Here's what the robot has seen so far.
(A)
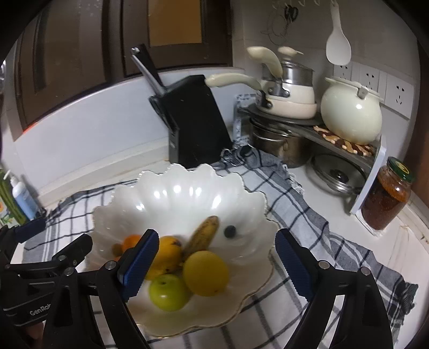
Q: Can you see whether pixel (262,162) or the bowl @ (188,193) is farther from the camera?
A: Pixel (262,162)
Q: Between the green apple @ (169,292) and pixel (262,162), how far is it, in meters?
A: Approx. 0.337 m
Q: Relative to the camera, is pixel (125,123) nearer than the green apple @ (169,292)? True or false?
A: False
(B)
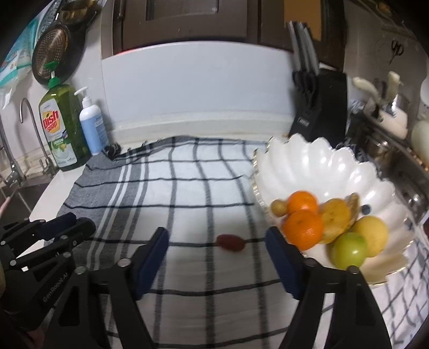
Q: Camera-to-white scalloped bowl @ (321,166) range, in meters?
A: Approx. 0.275 m
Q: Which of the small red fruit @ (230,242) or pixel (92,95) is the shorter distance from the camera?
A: The small red fruit @ (230,242)
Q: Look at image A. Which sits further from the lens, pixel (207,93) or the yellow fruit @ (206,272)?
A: Pixel (207,93)
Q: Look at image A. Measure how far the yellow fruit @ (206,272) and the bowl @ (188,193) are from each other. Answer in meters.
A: Approx. 0.171 m
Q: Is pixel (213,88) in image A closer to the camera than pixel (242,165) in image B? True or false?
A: False
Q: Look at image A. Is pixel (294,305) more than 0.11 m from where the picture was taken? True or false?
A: True
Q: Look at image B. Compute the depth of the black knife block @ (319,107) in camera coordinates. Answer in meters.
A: Approx. 0.298 m
